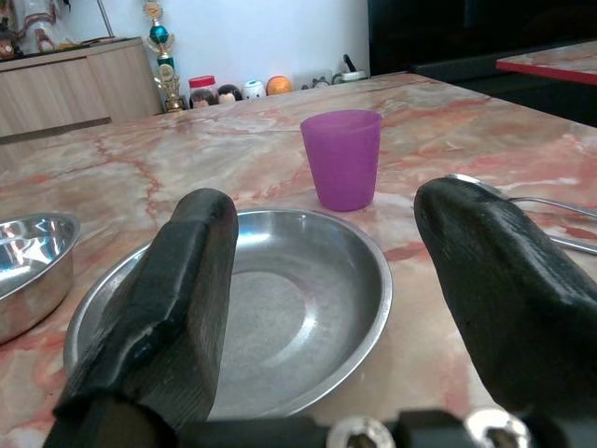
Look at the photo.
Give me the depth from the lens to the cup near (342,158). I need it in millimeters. I'd estimate 308 mm.
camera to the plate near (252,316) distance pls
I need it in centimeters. That's 23.9 cm.
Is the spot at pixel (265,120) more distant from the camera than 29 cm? Yes
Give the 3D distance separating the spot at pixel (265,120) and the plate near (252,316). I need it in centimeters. 51.7 cm
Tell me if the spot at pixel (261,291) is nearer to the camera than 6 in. No
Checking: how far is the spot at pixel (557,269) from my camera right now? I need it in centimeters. About 5.9 cm.
